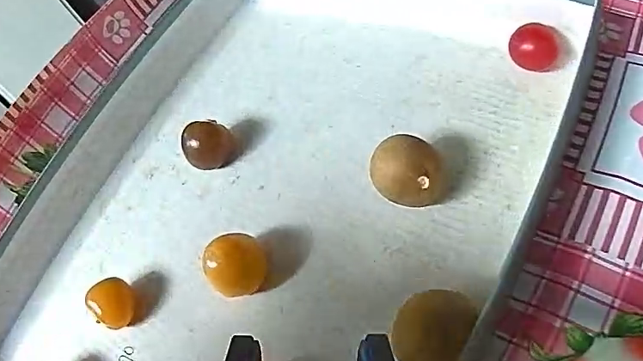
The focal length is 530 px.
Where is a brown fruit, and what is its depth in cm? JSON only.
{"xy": [407, 166], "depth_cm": 17.5}
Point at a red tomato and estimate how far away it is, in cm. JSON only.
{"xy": [535, 45], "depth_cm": 19.0}
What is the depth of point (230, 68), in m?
0.271
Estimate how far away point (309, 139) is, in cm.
22.5
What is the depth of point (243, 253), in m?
0.188
